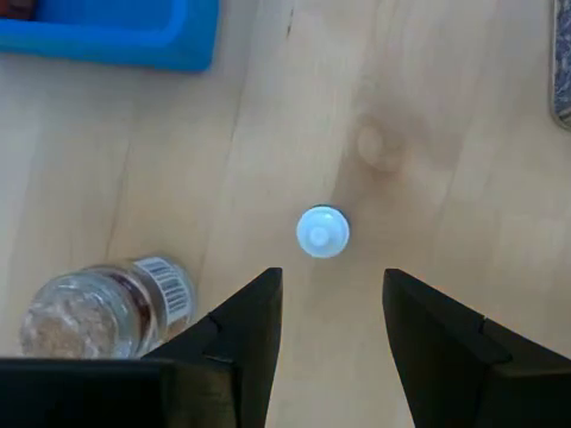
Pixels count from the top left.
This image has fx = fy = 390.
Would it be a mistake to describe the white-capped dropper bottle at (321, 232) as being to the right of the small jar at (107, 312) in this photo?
no
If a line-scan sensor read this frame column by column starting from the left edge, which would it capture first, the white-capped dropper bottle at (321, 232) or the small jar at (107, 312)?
the small jar
